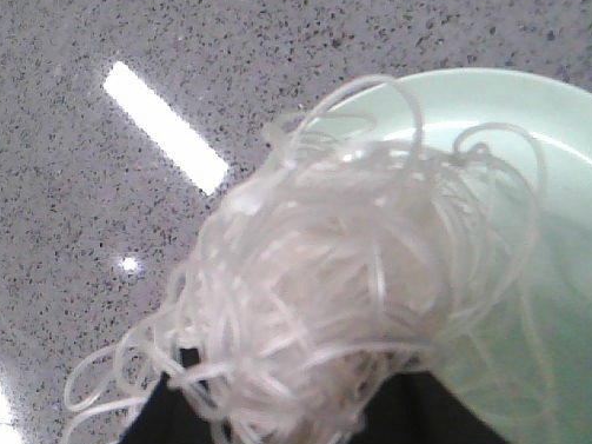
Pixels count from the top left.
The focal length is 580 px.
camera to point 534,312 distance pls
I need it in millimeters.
199 millimeters.
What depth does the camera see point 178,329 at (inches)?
Around 3.9 inches.
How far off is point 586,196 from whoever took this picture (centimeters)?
Roughly 19.7 centimeters from the viewpoint.
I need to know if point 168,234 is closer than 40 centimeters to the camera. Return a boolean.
True
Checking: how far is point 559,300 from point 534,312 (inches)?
I'd say 0.3 inches.
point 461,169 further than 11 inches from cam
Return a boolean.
False
